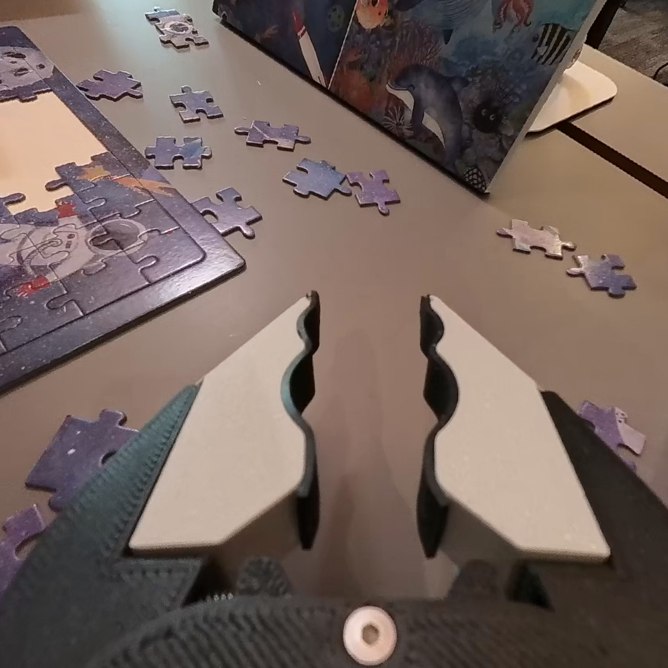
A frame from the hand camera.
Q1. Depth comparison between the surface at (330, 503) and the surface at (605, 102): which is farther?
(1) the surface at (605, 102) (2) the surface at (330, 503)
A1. 1

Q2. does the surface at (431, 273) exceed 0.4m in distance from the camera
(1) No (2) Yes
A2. 1

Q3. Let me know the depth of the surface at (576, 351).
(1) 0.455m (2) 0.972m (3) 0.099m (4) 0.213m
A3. 4

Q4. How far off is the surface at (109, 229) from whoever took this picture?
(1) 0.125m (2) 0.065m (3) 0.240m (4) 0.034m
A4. 3

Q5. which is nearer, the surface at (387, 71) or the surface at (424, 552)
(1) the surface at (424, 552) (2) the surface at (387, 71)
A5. 1

